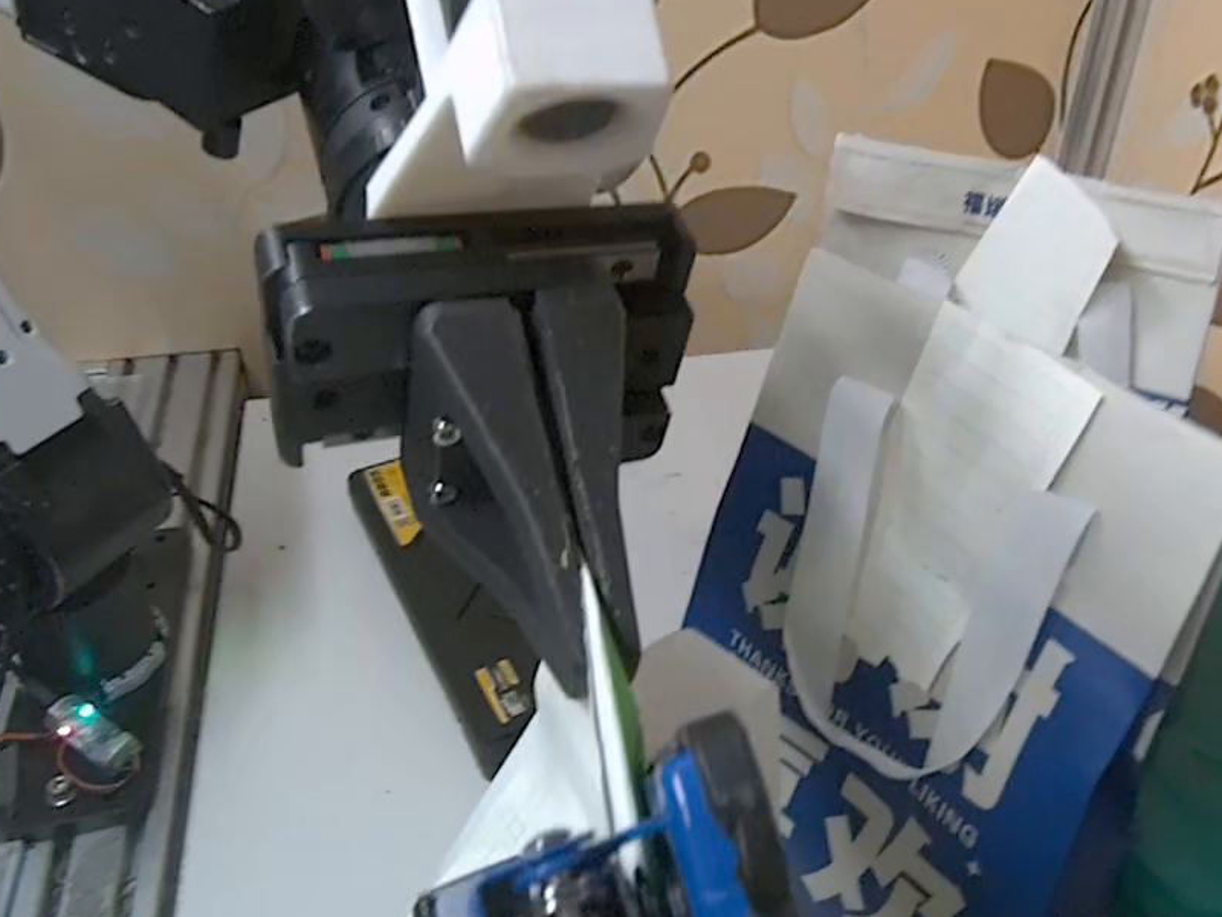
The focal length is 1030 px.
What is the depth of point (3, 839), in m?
0.48
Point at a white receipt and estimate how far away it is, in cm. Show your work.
Location: (992, 417)
Endpoints: (870, 658), (1025, 344)
Size in pixels = √((1025 - 870)² + (658 - 344)²) = 350 px
True size ≈ 13.4 cm
Distance = focal length × true size / size in pixels = 1030 × 13.4 / 350 = 39.4 cm
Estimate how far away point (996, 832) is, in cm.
39.3
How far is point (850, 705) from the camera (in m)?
0.44
